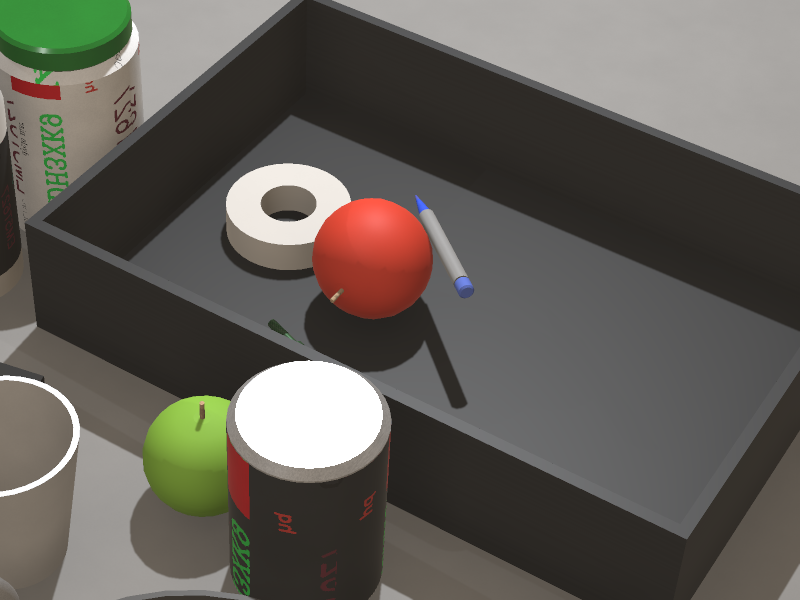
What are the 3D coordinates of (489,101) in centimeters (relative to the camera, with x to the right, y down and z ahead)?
(5.2, -11.6, 112.8)

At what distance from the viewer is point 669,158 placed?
3.540ft

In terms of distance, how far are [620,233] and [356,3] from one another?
0.907ft

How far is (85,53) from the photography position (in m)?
1.010

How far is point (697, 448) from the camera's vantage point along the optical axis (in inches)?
39.49

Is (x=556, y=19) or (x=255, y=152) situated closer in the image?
(x=255, y=152)

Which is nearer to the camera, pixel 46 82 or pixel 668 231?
pixel 46 82

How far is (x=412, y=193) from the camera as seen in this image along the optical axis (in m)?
1.142

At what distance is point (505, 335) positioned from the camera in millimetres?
1058

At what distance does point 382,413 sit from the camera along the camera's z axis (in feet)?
2.836

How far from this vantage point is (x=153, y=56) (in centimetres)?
123.4

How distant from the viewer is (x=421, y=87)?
1151mm

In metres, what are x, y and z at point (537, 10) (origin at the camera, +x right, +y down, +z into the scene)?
(0.092, -0.193, 1.290)

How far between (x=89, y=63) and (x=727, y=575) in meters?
0.420

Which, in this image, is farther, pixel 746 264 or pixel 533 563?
pixel 746 264

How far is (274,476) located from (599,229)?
35.3 cm

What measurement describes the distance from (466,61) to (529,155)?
6.7cm
